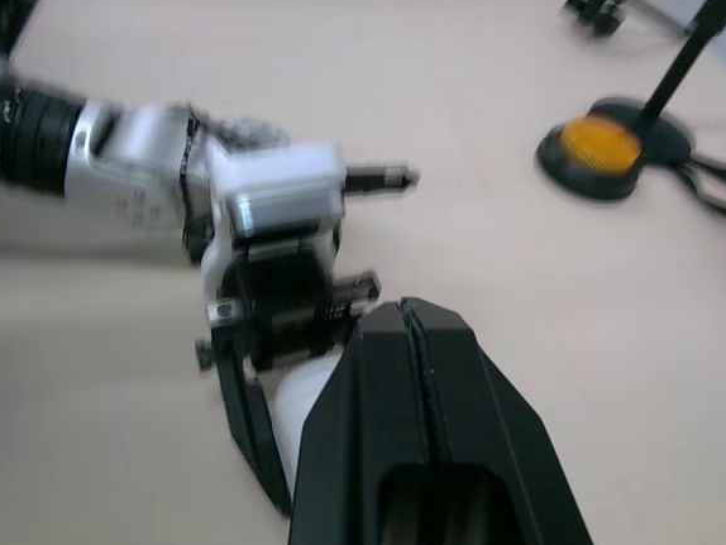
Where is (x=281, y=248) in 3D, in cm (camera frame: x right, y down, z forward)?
(-3.2, -0.9, 19.5)

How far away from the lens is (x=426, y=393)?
6.6 centimetres

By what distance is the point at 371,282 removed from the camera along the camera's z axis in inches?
8.72

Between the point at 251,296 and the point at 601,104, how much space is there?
404 millimetres

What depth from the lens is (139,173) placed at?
0.242 metres

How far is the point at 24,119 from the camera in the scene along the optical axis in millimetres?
234

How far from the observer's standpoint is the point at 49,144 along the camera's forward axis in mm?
235

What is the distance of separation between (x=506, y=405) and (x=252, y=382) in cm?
16.3

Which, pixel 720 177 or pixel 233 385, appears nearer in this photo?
pixel 233 385

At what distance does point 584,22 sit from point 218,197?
21.82 inches

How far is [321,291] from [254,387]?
0.052 meters

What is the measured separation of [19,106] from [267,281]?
0.514ft

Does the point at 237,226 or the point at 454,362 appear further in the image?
the point at 237,226

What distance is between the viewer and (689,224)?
15.90 inches

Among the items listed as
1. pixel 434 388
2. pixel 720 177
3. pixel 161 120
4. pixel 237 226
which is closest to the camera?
pixel 434 388

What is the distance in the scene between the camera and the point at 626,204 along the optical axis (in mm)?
406

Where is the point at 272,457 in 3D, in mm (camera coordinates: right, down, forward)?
(-36, 75, 198)

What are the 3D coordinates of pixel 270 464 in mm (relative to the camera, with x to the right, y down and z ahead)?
(-37, 78, 197)

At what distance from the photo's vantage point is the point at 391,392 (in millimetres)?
64

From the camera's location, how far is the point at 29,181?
243mm

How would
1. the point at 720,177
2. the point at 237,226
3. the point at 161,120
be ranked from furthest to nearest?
1. the point at 720,177
2. the point at 161,120
3. the point at 237,226

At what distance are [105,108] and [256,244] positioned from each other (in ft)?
0.435
